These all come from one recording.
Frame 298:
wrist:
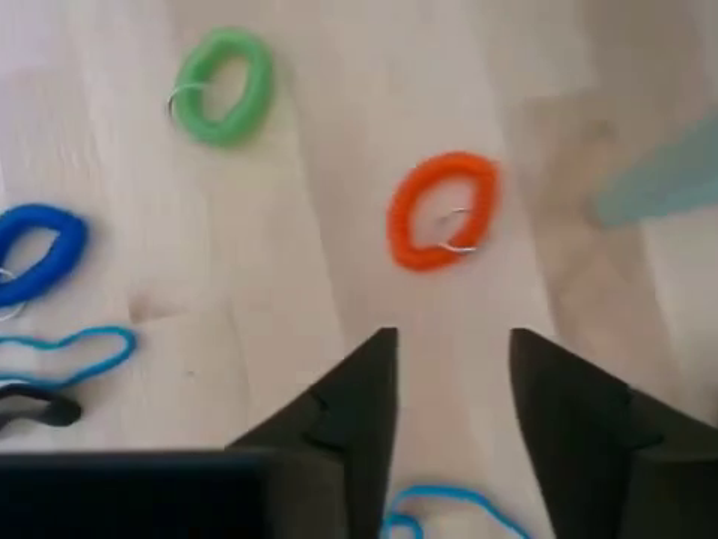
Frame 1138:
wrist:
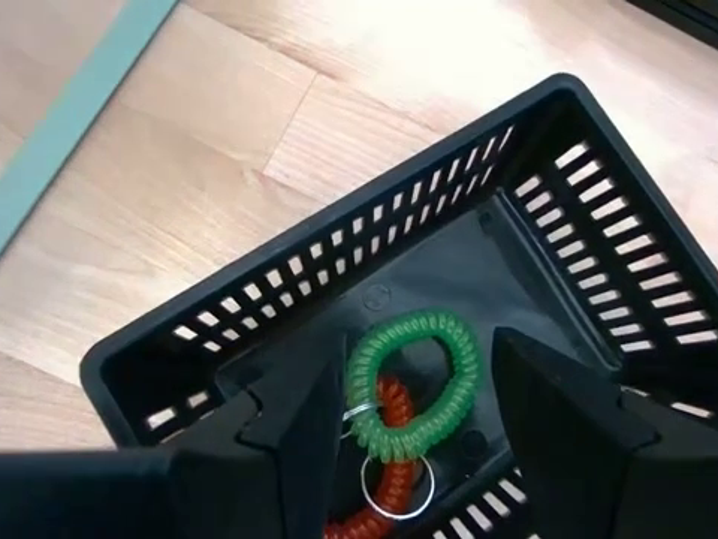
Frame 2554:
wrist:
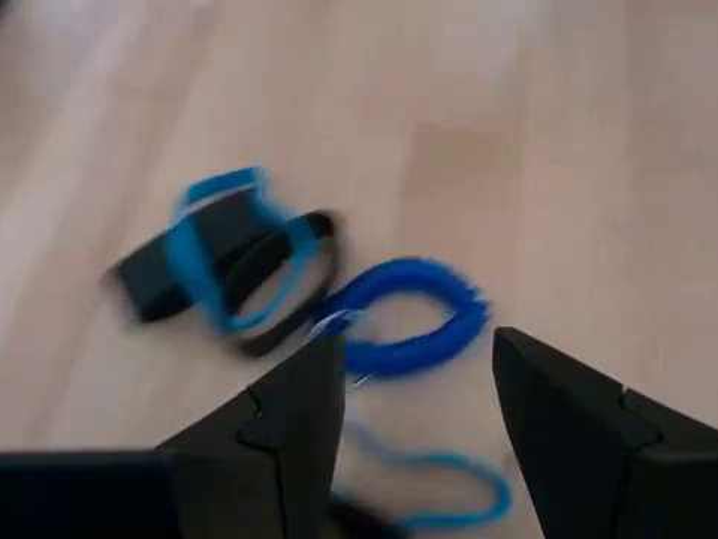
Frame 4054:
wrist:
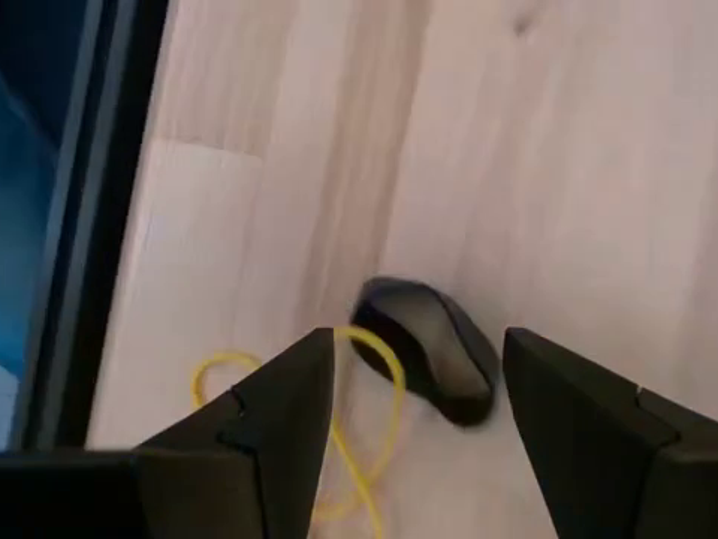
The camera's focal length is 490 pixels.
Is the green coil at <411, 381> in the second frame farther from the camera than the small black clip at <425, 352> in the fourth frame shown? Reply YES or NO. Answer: YES.
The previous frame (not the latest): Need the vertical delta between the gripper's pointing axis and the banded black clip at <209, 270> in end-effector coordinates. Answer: Up: 0.2 cm.
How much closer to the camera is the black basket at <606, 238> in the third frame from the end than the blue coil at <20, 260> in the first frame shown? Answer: 6.6 cm.
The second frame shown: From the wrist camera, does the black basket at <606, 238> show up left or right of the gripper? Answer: Right.
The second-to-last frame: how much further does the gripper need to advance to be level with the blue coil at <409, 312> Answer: Approximately 5.7 cm.
